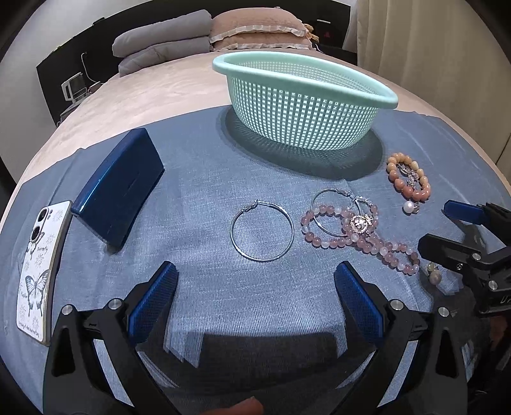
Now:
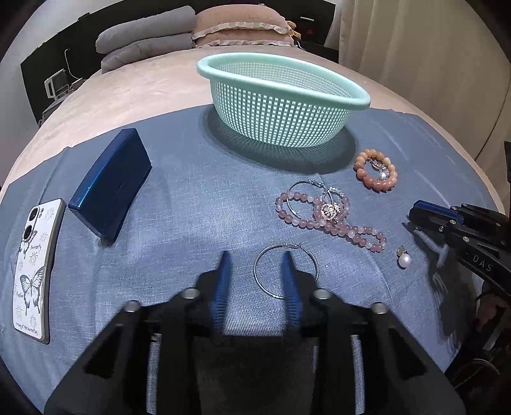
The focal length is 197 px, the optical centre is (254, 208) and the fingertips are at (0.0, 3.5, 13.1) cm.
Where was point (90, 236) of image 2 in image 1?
[97, 241]
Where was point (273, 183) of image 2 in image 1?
[296, 189]
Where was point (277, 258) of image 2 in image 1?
[300, 275]
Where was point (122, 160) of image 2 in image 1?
[131, 162]
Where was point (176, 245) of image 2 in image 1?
[186, 256]
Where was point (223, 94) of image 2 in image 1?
[241, 92]
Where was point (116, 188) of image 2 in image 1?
[123, 191]
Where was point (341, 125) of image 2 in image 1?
[368, 126]
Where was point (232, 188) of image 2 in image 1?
[252, 195]
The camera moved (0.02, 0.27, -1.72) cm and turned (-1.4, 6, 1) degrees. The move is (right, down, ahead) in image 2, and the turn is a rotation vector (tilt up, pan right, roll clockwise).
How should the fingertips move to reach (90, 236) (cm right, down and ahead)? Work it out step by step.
Match in image 1: (97, 241)
Lens distortion: too large to triangulate
Estimated depth ≈ 13.2 cm
Right of the camera ≈ -14.9 cm
Down from the camera ≈ 2.6 cm
Offset = (right, down, depth) - fingertips = (-14.9, 2.6, 13.2) - (0.0, 3.5, 13.1) = (-14.9, -0.9, 0.1) cm
Is that point where the fingertips would close? no
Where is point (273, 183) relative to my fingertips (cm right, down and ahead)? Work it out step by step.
Match in image 1: (296, 189)
Lens distortion: small
Corrected for the turn = (296, 189) rotated by (1.4, -6, -1) degrees = (275, 184)
Disparity in x = 275 - 273 = 2 px, too small to triangulate
Estimated depth ≈ 17.7 cm
Right of the camera = (x - centre x) × depth / focal length = (273 - 254) × 17.7 / 197 = 1.7 cm
Down from the camera = (y - centre y) × depth / focal length = (183 - 208) × 17.7 / 197 = -2.2 cm
Offset = (right, down, depth) - fingertips = (1.7, -2.2, 17.7) - (0.0, 3.5, 13.1) = (1.7, -5.7, 4.6) cm
Is that point where the fingertips would close? no
